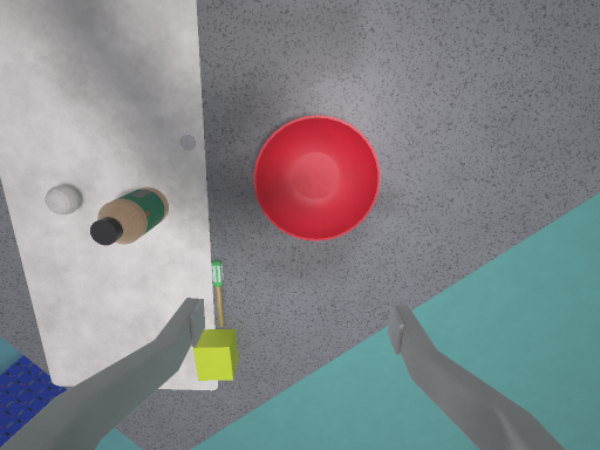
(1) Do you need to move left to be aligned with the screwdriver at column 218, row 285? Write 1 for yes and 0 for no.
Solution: 1
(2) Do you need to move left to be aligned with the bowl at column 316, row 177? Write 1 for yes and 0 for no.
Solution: 0
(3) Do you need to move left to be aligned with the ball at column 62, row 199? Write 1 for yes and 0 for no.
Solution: 1
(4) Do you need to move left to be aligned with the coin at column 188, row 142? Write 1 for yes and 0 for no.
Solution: 1
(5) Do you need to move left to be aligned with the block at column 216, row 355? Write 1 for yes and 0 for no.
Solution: 1
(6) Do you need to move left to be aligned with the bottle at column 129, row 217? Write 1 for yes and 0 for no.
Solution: 1
